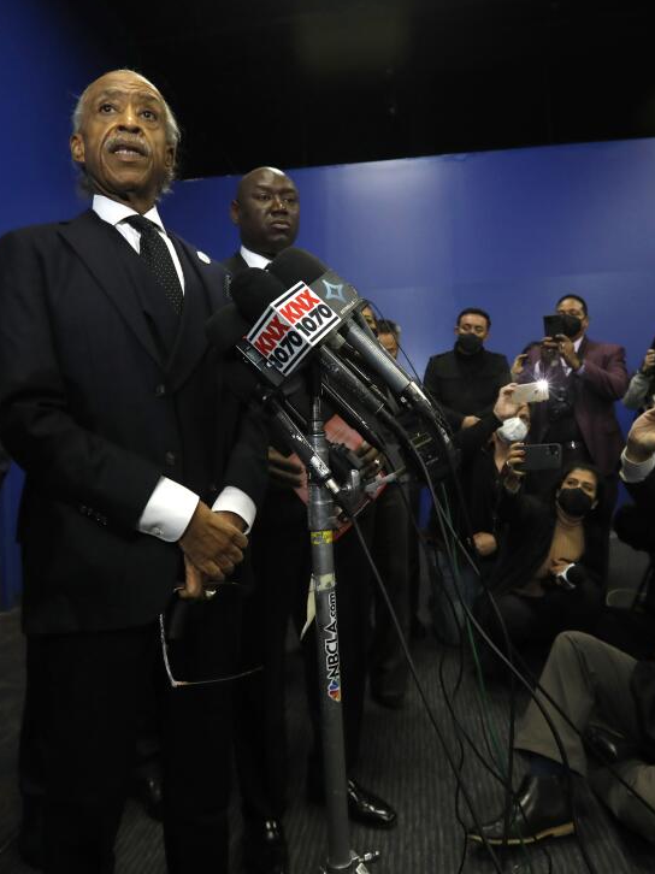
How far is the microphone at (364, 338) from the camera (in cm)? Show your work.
Edge pixels: (284, 251), (439, 422)
Physical size across the line of sight ≈ 31.4 cm
Apparent size = √((439 - 284)² + (422 - 251)²) = 231 px
Focal length ≈ 690 px
Depth = focal length · physical size / apparent size = 690 · 31.4 / 231 = 93.8 cm
